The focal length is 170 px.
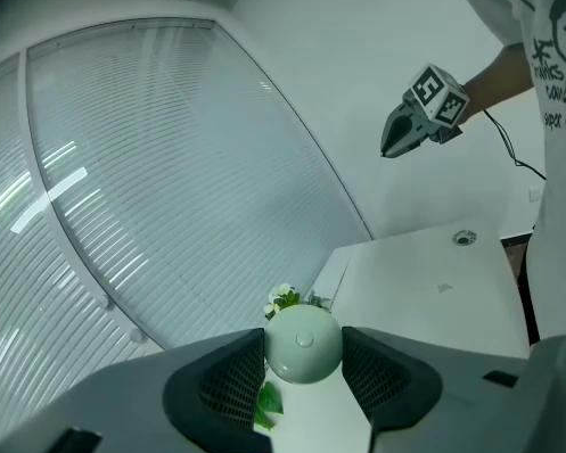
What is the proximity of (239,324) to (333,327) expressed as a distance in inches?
19.74

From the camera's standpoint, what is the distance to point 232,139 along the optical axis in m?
0.66

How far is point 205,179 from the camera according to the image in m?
0.56

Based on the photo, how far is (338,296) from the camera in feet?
1.63

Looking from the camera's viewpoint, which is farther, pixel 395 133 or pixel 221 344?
pixel 395 133

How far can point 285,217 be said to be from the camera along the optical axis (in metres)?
0.71

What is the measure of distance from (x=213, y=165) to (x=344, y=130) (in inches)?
28.09

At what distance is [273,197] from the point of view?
70.4 centimetres

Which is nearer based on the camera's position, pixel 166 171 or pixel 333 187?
pixel 166 171

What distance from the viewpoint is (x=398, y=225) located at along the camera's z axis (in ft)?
3.07

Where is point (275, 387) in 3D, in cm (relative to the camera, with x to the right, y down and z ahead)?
(-3.2, 41.9, 33.8)

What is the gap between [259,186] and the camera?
675 millimetres

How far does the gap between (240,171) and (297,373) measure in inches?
26.02

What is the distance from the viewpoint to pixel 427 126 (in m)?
0.24

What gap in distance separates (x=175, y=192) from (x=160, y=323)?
37.5 centimetres

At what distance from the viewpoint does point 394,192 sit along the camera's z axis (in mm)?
862

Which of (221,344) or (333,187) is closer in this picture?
(221,344)

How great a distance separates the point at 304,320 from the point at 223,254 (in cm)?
48.0

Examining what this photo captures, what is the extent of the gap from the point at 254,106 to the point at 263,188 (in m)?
0.45

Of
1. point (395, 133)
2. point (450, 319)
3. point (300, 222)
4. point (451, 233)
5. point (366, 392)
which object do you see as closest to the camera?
point (366, 392)

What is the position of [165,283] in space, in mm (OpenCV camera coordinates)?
(-324, 148, 411)

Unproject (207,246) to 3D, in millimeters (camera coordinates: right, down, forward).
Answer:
(-231, 58, 509)

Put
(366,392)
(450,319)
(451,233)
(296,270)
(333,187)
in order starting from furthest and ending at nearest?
(333,187)
(296,270)
(451,233)
(450,319)
(366,392)
